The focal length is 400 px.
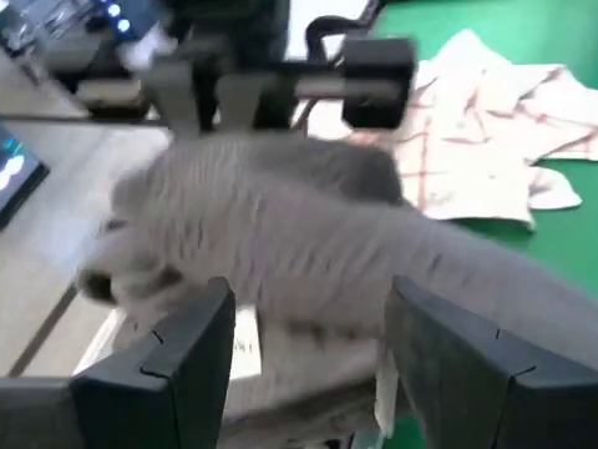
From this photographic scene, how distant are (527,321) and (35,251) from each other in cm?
234.2

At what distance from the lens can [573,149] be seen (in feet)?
1.34

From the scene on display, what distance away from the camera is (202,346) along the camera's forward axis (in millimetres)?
70

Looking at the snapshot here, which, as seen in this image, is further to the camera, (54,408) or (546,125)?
(546,125)

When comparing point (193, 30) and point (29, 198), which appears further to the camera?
point (29, 198)

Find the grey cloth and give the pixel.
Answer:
(293, 250)

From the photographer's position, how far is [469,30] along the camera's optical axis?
57.2 centimetres

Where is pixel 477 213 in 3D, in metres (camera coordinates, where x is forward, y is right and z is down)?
(0.373, 0.160, -0.009)

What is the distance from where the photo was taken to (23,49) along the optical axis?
9.692ft

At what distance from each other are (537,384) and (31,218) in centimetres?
259.2

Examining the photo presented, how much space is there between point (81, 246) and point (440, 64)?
1872 millimetres

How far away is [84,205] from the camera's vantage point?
2.07 meters

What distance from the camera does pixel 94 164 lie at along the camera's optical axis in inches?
89.62

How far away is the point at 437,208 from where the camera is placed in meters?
0.39

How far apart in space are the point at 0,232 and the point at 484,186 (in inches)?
101.54

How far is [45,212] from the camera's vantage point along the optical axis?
7.028ft

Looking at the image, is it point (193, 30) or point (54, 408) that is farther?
point (193, 30)

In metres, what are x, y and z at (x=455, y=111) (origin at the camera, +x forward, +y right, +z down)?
(0.443, 0.166, -0.121)
